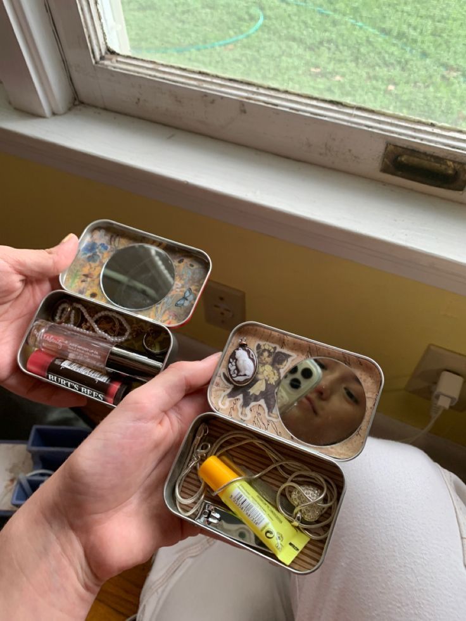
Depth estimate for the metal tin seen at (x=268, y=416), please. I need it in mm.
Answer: Estimated at 430mm.
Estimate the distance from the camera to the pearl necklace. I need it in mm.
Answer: 475mm from the camera.
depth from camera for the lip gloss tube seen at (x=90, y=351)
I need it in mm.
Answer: I'd estimate 455mm.
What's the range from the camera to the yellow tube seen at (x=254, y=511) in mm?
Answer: Looks like 405mm.
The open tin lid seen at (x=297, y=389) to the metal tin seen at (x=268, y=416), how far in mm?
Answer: Best guess: 23mm.
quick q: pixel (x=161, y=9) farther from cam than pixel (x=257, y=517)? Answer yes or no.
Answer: yes
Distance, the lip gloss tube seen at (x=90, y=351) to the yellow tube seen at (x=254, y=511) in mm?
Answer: It's about 140mm.
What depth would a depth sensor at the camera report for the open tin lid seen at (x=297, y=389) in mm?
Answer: The open tin lid seen at (x=297, y=389) sits about 434mm away.
